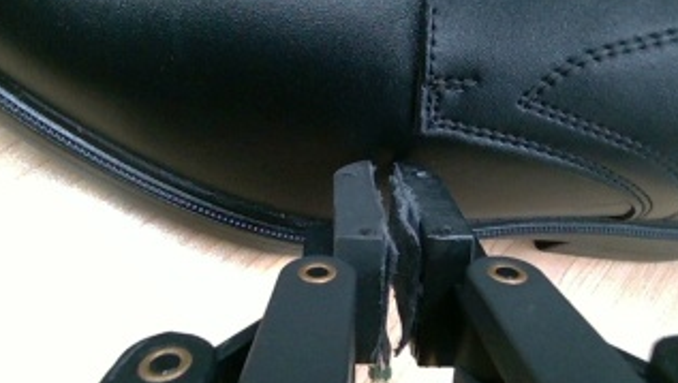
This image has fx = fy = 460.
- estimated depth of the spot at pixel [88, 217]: 4.8 inches
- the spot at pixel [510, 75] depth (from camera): 3.6 inches
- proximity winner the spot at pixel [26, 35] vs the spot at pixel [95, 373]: the spot at pixel [26, 35]
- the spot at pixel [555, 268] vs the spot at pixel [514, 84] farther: the spot at pixel [555, 268]
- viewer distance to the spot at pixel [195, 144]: 4.0 inches
